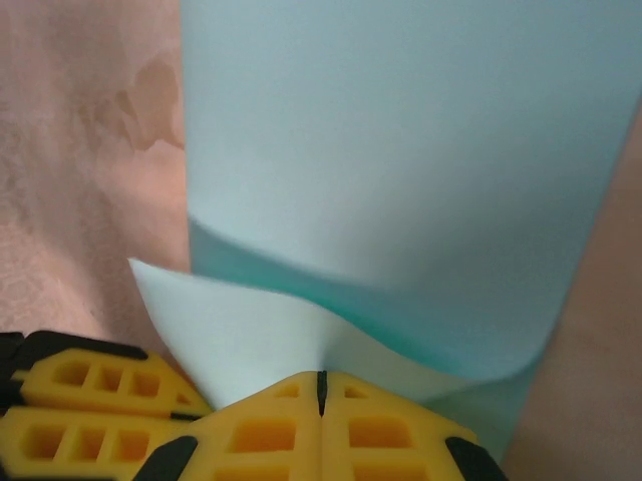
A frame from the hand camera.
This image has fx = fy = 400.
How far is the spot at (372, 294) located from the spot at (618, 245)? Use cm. 4.6 centimetres
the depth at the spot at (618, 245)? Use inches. 2.3 inches
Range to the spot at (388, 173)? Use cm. 7.8 centimetres
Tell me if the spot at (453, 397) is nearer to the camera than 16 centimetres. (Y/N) Y
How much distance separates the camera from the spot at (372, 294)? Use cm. 8.8 centimetres
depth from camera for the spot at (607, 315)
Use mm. 60 millimetres
